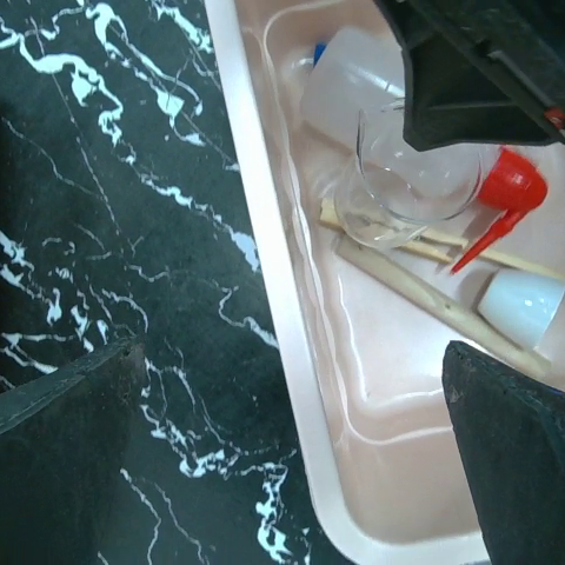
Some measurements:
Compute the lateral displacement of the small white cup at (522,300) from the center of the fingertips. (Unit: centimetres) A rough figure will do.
right by 13 centimetres
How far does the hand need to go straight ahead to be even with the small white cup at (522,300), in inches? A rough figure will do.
4 inches
